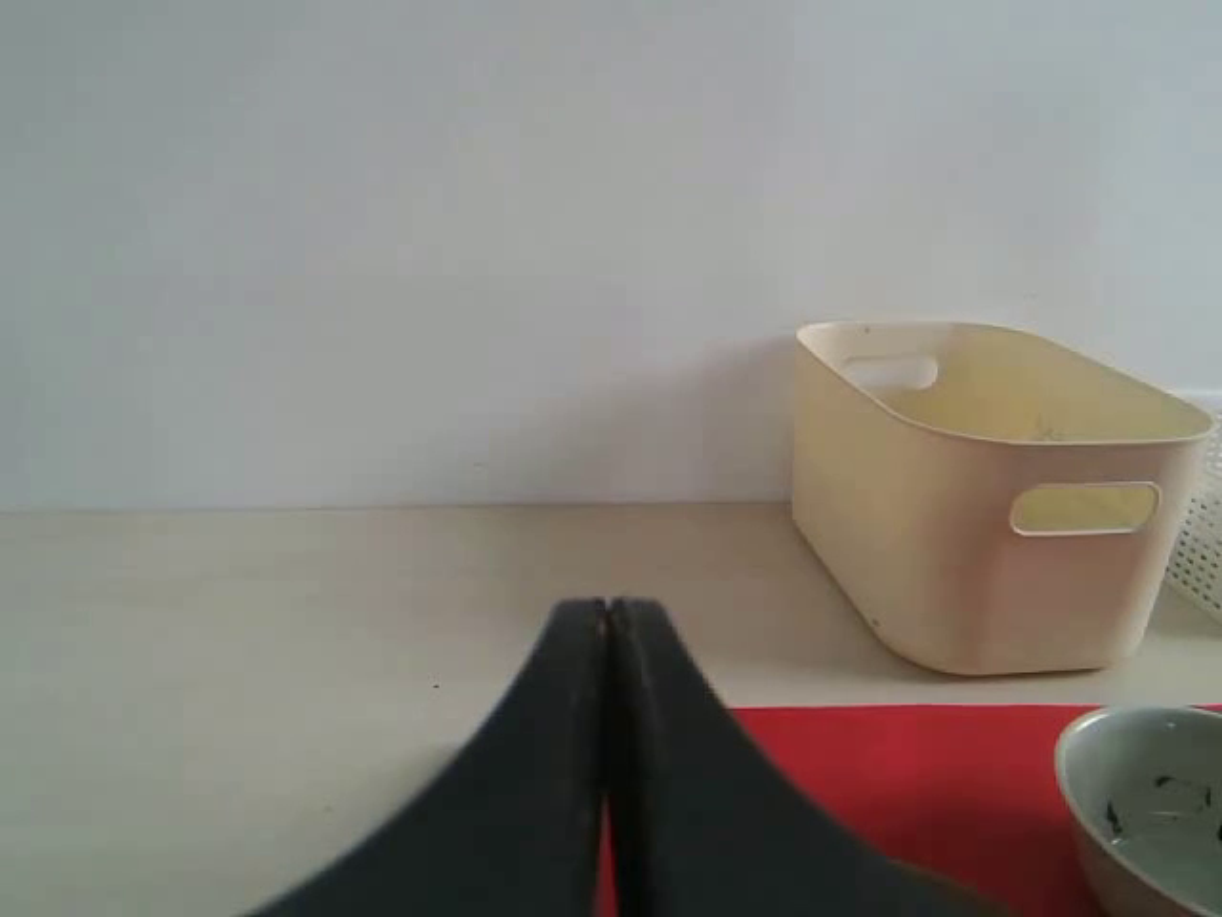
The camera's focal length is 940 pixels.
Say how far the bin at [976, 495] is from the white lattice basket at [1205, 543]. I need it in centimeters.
Somewhere around 22.6 centimeters.
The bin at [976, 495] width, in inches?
Around 9.5 inches, I'd say.
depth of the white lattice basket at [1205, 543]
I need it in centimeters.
Roughly 58.3 centimeters from the viewpoint.
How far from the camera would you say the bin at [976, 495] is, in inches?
I'd estimate 18.2 inches.
